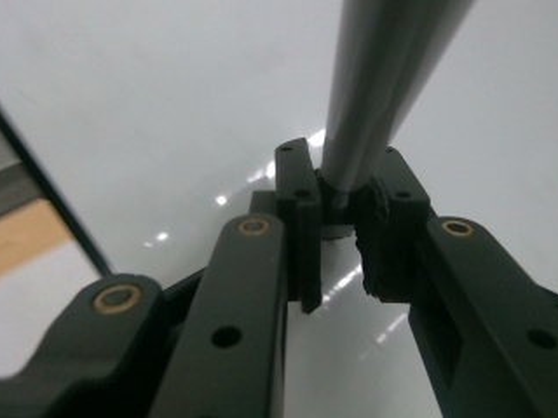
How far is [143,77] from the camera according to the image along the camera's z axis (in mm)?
110

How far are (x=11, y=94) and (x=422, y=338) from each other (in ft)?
0.37

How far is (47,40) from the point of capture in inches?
4.09

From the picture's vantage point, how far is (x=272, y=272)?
0.219 ft

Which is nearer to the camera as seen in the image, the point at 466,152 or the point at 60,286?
the point at 466,152

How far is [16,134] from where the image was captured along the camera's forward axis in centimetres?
9.8

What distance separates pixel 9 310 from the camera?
26.0 centimetres

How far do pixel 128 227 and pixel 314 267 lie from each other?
5.0 cm

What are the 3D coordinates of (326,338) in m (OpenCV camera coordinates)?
(0.014, 0.039, 0.112)

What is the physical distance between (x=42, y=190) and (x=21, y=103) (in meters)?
0.02

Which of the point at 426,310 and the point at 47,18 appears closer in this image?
the point at 426,310

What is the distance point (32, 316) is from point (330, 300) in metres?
0.23

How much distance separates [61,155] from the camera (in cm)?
10.0

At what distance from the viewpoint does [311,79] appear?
0.13 metres

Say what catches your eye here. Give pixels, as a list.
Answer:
- thin grey pen (375,87)

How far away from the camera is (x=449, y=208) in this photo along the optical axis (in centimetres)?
13.5

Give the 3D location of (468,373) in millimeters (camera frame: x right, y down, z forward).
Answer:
(31, 27, 59)

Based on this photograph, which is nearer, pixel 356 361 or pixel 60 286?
pixel 356 361
